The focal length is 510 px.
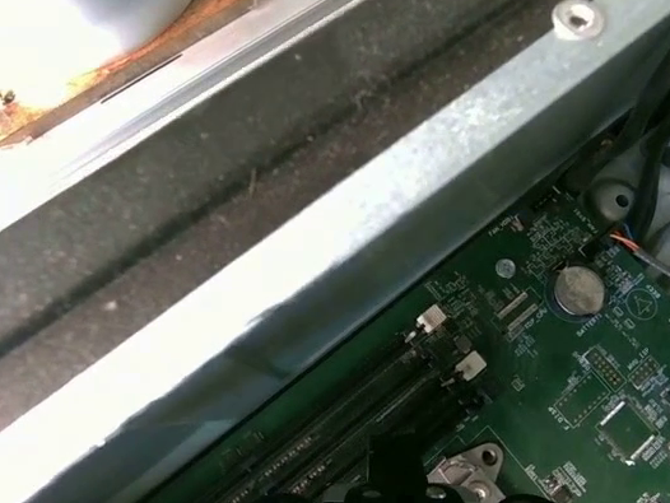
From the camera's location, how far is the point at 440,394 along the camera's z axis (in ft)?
0.581

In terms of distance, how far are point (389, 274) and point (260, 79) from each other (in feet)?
0.373

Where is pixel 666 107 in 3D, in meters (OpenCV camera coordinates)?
(0.153, -0.066, 0.222)

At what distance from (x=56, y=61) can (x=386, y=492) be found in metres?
0.231

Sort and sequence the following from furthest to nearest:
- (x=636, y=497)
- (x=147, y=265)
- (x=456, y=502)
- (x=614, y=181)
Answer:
(x=614, y=181), (x=636, y=497), (x=456, y=502), (x=147, y=265)

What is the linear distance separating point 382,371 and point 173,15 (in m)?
0.192

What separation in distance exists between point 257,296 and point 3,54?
258 mm

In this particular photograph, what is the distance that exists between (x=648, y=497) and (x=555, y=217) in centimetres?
10.8

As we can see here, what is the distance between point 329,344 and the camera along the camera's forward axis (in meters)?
0.182

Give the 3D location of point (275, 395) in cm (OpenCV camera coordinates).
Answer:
(-2.1, 5.2, 18.2)

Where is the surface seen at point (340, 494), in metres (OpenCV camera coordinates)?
(0.002, 0.083, 0.170)

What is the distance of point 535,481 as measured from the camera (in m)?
0.171

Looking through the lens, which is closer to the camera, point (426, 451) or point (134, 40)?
point (426, 451)

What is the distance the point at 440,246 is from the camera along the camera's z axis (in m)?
0.176

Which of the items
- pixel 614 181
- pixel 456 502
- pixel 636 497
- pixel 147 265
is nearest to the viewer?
pixel 147 265

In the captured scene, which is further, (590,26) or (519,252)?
(519,252)

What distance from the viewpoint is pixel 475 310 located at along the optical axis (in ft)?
0.622

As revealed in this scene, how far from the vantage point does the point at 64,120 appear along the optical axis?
0.238 metres

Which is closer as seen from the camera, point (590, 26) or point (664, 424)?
point (590, 26)

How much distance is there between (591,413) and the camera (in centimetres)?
17.7

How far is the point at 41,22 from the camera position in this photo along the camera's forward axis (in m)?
0.220

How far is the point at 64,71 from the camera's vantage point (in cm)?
23.7

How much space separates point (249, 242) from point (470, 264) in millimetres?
165
